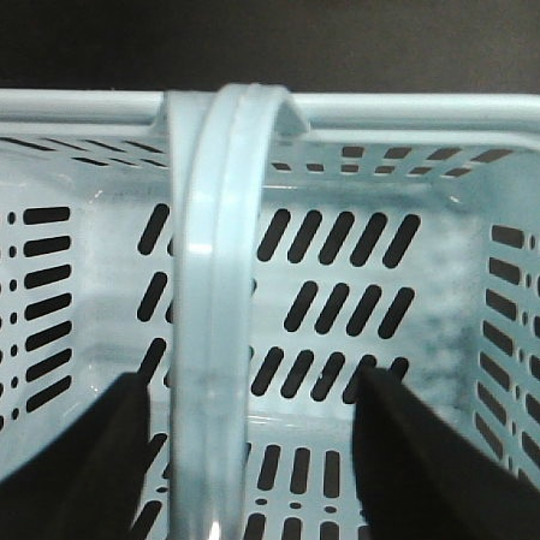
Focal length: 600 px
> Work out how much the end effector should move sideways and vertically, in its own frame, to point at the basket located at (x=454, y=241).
Right: 4.5 in, down: 1.5 in.
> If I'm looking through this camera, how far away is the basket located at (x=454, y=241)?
Around 12.8 in.
